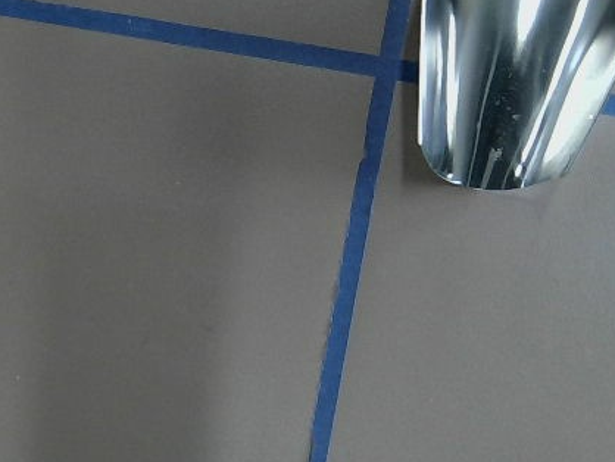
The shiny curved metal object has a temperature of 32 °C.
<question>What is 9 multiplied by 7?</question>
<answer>63</answer>
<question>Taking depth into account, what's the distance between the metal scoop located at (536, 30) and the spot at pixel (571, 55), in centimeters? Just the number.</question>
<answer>1.9</answer>
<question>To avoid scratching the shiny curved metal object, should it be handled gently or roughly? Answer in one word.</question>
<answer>Gently</answer>
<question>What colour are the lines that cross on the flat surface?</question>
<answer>The lines are blue.</answer>
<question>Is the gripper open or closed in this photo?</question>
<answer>It can't be told, because no gripper jaws are clearly visible.</answer>
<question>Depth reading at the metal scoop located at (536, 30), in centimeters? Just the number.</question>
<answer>30.6</answer>
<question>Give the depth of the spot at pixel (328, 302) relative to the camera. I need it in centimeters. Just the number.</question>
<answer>33.2</answer>
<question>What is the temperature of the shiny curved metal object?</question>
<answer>32 °C</answer>
